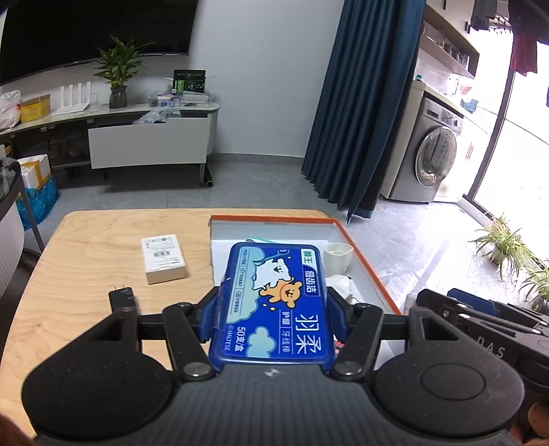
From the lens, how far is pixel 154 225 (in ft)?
1.43

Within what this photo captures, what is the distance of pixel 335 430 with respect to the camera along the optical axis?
3.9 cm

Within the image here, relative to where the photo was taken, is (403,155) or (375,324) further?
(403,155)

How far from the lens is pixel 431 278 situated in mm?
1108

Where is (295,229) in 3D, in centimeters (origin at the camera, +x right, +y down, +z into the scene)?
(3.9, -0.9, 46.1)

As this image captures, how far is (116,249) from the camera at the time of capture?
368 mm

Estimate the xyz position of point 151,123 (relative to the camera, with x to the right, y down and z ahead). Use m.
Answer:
(-0.566, -0.516, 1.008)

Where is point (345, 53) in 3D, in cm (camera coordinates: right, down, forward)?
(43.1, -109.8, 121.3)

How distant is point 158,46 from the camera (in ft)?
3.45

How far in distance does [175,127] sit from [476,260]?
79.96 inches

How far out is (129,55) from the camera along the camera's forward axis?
922 mm

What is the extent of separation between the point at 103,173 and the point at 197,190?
0.63 meters

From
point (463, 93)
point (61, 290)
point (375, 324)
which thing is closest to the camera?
point (375, 324)

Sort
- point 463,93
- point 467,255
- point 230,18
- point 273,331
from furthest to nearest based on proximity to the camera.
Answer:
1. point 463,93
2. point 467,255
3. point 230,18
4. point 273,331

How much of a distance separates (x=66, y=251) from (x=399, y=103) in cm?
128.5

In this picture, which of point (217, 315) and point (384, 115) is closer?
point (217, 315)

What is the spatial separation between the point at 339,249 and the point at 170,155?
3.422 ft

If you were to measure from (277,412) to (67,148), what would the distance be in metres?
1.58

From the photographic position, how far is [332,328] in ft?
0.38

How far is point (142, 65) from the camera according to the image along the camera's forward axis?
3.669 feet

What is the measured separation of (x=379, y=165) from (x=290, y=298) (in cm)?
125.6

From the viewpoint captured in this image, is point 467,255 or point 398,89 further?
point 467,255

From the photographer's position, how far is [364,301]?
373 mm
